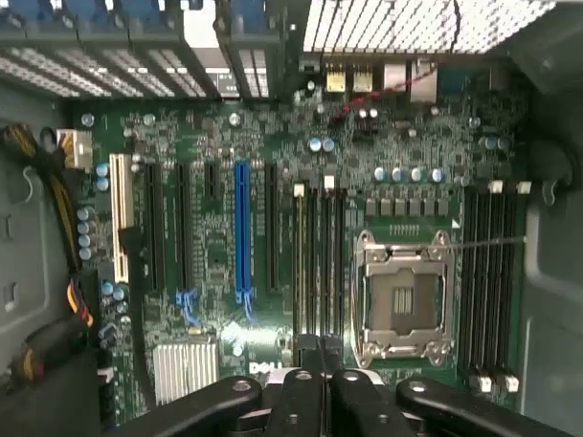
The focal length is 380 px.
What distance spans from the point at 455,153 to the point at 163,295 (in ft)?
0.769

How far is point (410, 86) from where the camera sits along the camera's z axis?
23.8cm

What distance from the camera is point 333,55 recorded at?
22.9cm

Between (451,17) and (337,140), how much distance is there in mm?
107

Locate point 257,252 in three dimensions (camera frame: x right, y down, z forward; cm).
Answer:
(-2.4, 2.5, 27.1)

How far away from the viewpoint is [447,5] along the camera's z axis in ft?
0.542

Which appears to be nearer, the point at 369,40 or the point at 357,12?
the point at 357,12

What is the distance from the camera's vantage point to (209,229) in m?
0.269

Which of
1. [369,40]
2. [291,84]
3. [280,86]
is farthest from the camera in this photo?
[291,84]

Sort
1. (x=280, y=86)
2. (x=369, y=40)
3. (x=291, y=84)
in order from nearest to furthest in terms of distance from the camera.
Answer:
(x=369, y=40), (x=280, y=86), (x=291, y=84)

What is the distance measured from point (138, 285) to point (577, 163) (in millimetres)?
300

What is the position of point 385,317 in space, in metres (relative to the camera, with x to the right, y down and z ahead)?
(0.069, 0.073, 0.274)

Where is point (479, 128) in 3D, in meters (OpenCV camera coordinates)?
(0.136, -0.065, 0.270)

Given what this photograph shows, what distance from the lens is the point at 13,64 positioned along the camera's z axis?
7.26 inches

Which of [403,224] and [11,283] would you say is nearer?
[11,283]

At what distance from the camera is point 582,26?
165 mm

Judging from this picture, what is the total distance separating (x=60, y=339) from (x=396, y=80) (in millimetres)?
250

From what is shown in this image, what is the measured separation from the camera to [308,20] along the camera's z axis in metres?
0.182

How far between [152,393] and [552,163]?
1.063 ft

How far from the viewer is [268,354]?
27.7cm

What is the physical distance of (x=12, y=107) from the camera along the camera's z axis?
21.2 cm

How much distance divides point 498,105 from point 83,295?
31.5 centimetres

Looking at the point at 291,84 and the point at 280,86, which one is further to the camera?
the point at 291,84
